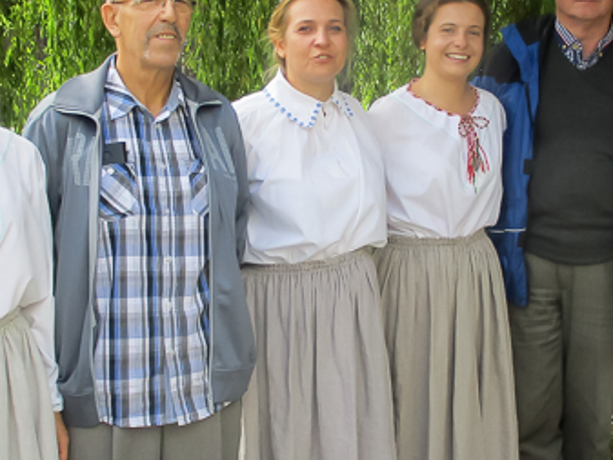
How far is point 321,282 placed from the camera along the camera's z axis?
3.14 metres

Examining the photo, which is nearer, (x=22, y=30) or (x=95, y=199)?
(x=95, y=199)

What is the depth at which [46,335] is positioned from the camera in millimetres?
2640

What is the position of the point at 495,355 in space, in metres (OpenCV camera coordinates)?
(0.56, 0.37, 3.47)

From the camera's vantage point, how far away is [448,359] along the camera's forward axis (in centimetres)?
339

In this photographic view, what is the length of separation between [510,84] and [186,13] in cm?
123

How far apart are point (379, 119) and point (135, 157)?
924 mm

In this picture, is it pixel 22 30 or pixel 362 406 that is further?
pixel 22 30

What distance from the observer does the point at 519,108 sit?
3.61 m

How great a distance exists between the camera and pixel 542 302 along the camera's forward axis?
362cm

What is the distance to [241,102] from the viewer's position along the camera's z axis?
323cm

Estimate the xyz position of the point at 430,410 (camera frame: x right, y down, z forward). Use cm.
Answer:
(36, 52, 338)

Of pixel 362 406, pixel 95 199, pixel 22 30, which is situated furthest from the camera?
pixel 22 30

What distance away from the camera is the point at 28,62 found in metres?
4.93

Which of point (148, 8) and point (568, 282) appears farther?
point (568, 282)

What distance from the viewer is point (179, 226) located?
279 cm

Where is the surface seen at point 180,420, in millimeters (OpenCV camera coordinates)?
(-295, 450, 2771)

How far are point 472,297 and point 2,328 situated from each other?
1418 mm

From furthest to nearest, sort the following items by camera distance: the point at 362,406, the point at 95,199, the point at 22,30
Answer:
the point at 22,30
the point at 362,406
the point at 95,199

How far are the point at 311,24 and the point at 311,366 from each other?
0.91 m

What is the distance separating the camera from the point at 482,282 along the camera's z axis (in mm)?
3438

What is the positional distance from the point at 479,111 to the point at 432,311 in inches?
24.3

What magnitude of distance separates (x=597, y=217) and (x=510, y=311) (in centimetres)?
40
